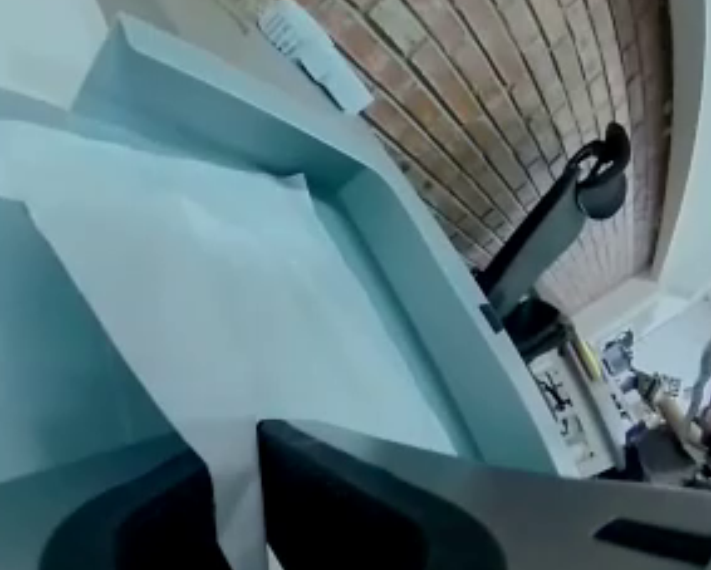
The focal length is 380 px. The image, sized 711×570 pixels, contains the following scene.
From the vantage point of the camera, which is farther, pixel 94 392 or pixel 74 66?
pixel 74 66

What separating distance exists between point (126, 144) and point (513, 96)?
80.8cm

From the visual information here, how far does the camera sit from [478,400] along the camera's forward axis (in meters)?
0.215

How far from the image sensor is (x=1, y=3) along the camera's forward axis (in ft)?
0.371

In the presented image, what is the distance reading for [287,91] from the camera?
234 millimetres

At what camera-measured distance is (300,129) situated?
189mm

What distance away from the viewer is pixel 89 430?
0.266 ft

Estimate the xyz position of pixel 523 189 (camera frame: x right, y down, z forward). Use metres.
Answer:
(0.484, -0.258, 1.064)

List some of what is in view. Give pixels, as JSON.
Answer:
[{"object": "paper", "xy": [194, 277]}]

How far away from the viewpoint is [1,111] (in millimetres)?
95

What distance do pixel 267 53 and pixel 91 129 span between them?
0.582 ft

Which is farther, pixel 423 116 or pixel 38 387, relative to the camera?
pixel 423 116

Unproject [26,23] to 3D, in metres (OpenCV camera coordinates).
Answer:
(-0.170, -0.142, 0.124)

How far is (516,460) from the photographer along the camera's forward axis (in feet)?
0.670

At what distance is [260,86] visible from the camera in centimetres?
17.8

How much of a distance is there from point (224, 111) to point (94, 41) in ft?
0.384

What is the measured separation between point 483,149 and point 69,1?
0.844m

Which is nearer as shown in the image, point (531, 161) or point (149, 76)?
point (149, 76)
